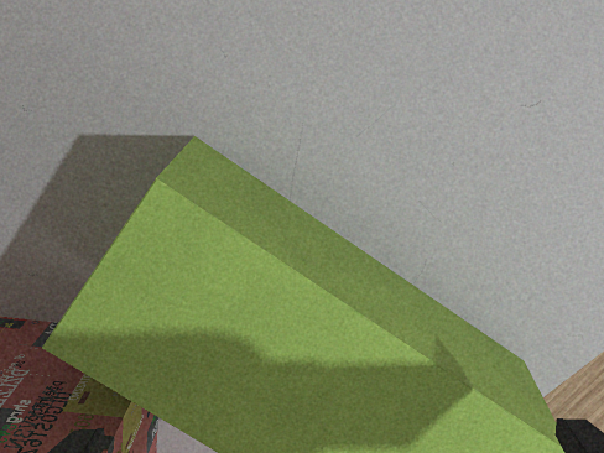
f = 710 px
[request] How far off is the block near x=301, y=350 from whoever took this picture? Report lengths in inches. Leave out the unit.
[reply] 7.9
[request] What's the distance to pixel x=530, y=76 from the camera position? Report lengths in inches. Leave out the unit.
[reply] 9.0
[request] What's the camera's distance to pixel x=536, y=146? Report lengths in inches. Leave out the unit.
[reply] 9.3
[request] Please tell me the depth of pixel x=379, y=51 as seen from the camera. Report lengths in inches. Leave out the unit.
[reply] 9.0
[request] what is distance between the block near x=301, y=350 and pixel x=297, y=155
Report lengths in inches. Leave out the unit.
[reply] 2.8
